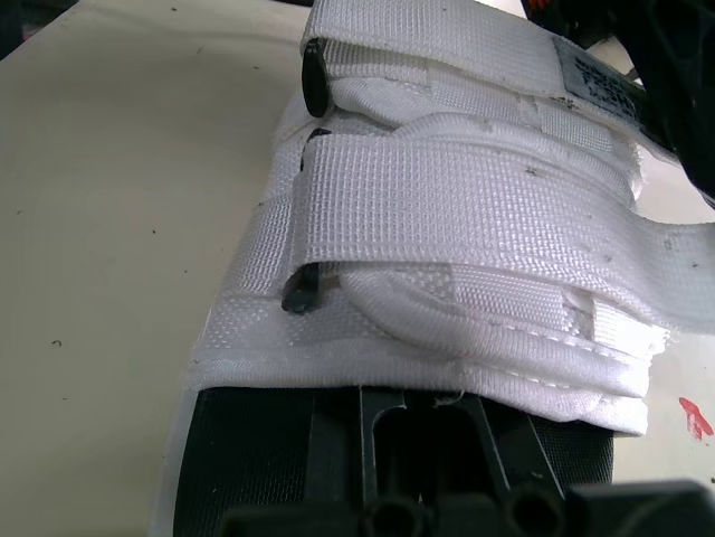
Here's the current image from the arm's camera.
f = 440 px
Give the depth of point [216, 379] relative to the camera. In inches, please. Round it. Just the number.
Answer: 3
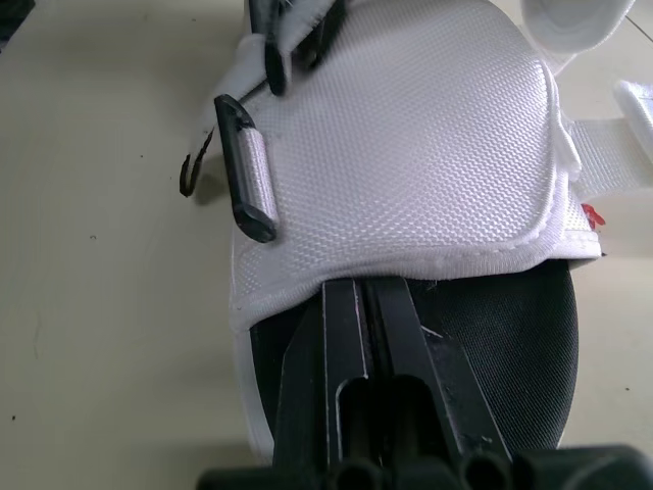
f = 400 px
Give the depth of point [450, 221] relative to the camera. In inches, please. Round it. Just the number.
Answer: 4
